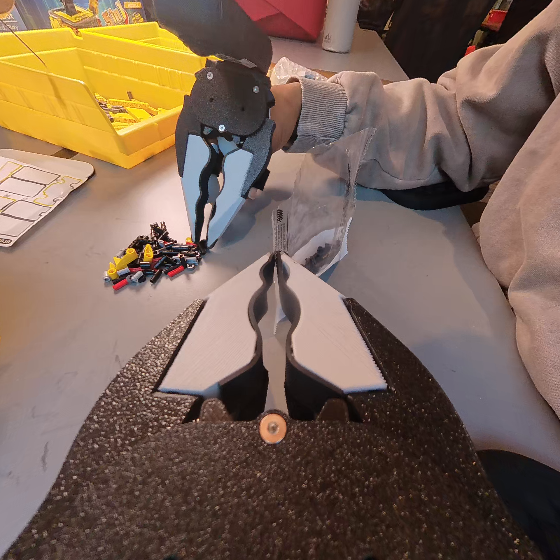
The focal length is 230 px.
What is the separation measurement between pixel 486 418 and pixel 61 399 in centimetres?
30.3

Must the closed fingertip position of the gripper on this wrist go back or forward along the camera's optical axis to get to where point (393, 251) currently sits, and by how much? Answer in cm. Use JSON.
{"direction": "forward", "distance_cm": 12.8}

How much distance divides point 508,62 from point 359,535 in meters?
0.406

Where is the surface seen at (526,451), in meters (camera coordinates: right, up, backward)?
(0.171, -0.119, -0.163)

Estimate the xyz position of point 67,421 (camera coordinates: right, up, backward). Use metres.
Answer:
(-0.138, -0.092, -0.153)

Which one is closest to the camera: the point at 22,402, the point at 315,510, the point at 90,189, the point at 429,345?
the point at 315,510

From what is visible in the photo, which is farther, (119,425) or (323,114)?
(323,114)

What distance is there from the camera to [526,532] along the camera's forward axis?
0.121m

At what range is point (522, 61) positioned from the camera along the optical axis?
0.781 ft

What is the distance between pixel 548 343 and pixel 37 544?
294mm

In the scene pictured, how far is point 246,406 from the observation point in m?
0.166

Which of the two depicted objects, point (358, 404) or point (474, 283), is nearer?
point (358, 404)

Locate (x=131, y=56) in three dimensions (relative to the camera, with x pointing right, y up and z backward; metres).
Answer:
(-0.261, 0.392, -0.413)

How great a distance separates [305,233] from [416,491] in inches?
4.92

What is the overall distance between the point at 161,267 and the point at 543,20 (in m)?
0.439

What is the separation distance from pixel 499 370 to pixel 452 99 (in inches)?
12.60

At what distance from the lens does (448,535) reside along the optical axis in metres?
0.039

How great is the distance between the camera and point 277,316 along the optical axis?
0.203m

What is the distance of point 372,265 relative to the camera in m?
0.263

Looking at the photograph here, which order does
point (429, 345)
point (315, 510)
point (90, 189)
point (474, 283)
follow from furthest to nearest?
point (90, 189) > point (474, 283) > point (429, 345) > point (315, 510)

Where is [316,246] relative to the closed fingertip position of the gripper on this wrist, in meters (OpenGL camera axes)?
(0.024, 0.008, 0.001)

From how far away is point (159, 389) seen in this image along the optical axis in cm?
6.4

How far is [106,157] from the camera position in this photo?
0.339 meters

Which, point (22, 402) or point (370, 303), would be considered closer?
point (22, 402)

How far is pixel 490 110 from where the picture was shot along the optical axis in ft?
0.880

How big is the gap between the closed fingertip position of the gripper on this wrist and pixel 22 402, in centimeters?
19.7

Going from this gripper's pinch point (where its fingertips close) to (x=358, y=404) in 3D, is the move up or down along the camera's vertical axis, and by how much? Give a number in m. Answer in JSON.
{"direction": "down", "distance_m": 0.047}
